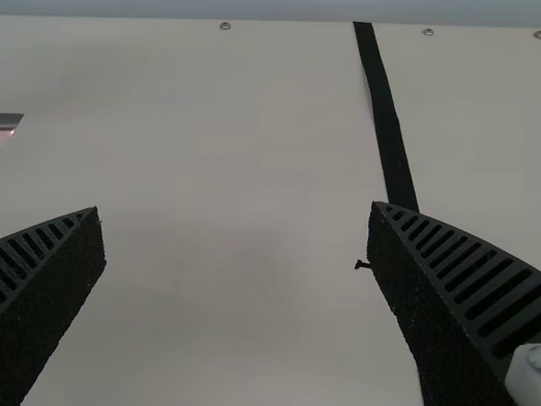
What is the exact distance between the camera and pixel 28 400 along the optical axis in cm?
24.2

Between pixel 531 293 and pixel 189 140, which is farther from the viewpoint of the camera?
pixel 189 140

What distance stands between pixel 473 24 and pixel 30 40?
1.880ft

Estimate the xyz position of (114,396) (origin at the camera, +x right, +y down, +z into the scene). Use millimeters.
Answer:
(-98, 121, 246)

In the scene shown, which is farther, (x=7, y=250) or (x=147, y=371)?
(x=147, y=371)

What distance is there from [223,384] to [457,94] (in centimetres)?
37.8

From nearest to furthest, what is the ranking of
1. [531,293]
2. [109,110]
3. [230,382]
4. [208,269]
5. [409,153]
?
[531,293]
[230,382]
[208,269]
[409,153]
[109,110]

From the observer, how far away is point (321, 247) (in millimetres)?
318

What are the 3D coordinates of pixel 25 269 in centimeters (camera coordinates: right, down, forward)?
(-5.4, 1.5, 8.8)

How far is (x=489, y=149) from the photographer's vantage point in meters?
0.39

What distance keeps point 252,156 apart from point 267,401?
211mm

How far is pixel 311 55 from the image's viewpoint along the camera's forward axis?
0.48 metres

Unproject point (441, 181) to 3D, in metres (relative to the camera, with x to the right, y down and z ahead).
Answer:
(0.151, -0.019, 0.365)

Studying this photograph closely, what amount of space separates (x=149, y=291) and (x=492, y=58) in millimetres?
465

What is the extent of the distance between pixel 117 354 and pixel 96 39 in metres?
0.40

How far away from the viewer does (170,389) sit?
249mm

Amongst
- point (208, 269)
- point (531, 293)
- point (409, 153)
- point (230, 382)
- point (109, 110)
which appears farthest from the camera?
point (109, 110)

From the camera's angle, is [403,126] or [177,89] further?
[177,89]

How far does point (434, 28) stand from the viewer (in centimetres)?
52.8

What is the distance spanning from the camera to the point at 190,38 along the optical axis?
499 millimetres

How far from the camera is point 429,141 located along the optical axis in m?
0.40

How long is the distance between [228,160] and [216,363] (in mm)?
183

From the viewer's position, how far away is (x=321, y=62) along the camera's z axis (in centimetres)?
47.4
